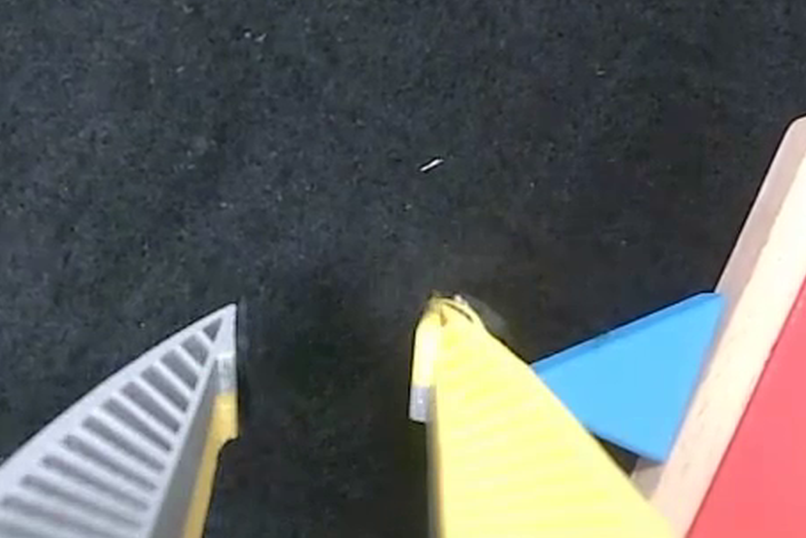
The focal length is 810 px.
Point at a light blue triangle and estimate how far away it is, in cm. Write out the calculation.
Pixel: (638, 370)
Edge pixels: (624, 326), (672, 441)
Apparent size = √((672 − 624)² + (441 − 326)²) = 125 px
True size ≈ 2.3 cm
Distance from the camera = focal length × true size / apparent size = 810 × 2.3 / 125 = 14.9 cm
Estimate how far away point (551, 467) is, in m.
0.097
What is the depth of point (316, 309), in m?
0.149
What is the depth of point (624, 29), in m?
0.158
